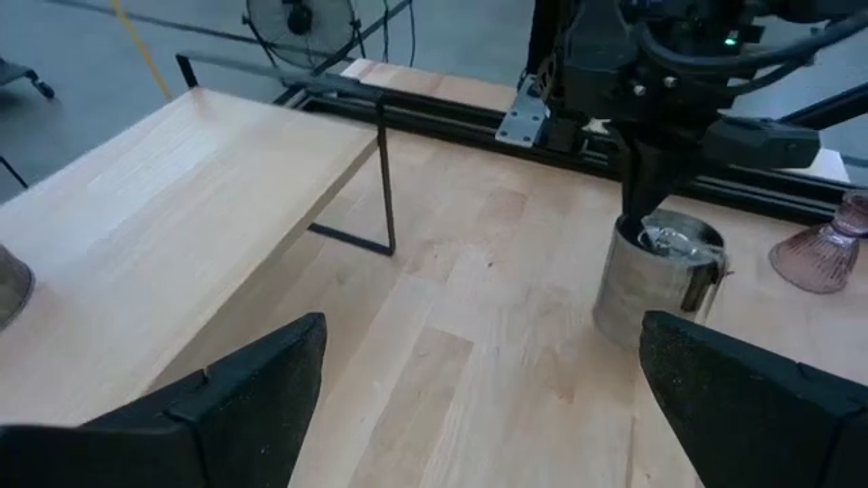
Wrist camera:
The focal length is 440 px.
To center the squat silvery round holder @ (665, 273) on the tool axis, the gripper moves 6 inches to the right and 3 inches down.
